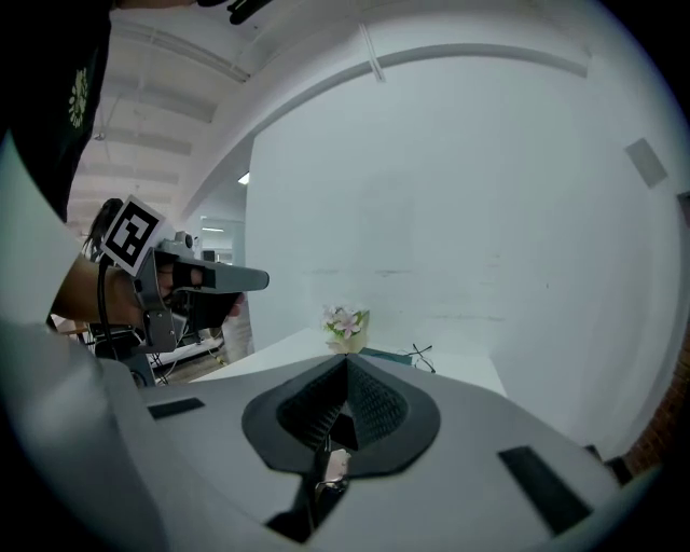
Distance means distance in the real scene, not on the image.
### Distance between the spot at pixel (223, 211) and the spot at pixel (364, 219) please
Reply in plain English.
Roughly 538.3 cm in a straight line.

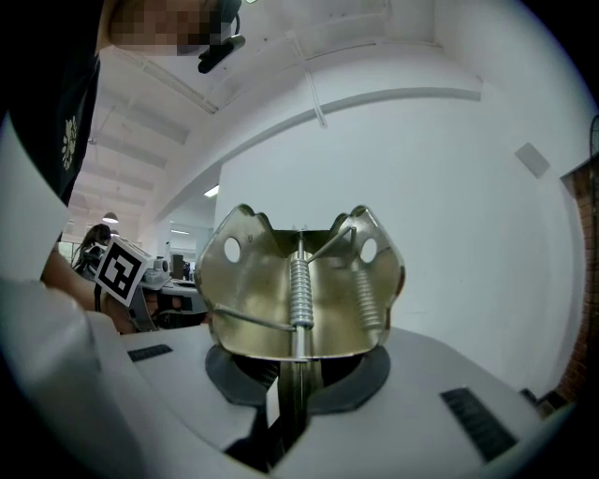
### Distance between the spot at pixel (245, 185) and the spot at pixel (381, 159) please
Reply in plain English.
Roughly 94.8 cm in a straight line.

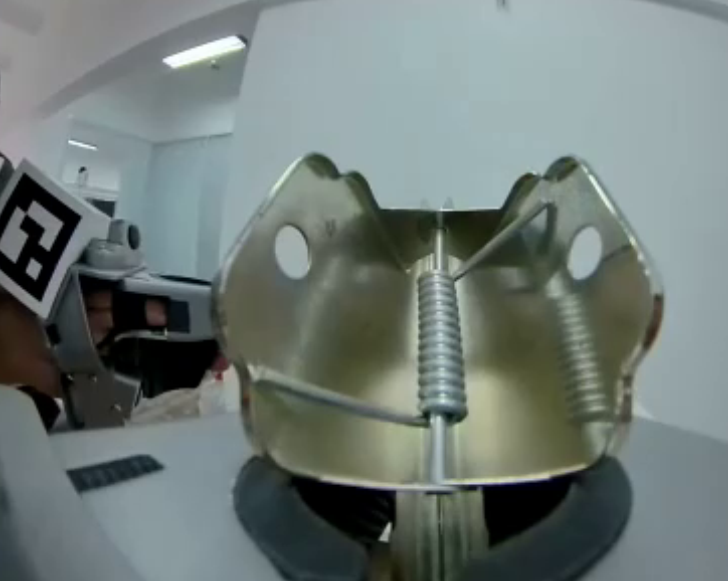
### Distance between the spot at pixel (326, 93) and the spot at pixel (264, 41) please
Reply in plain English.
Roughly 46.3 cm in a straight line.

